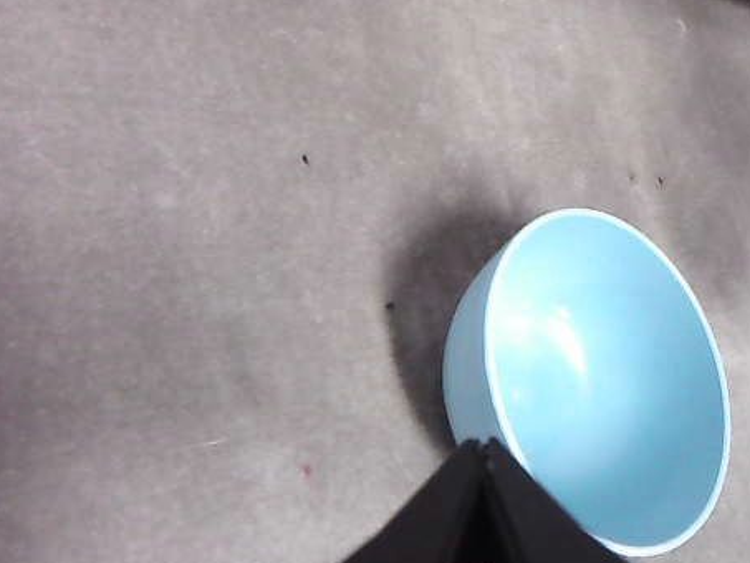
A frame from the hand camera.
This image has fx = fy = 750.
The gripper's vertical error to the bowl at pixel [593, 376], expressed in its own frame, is 6.8 centimeters down.
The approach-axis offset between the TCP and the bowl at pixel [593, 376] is 18.6 centimeters.
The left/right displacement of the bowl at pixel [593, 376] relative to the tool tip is 4.7 centimeters to the right.
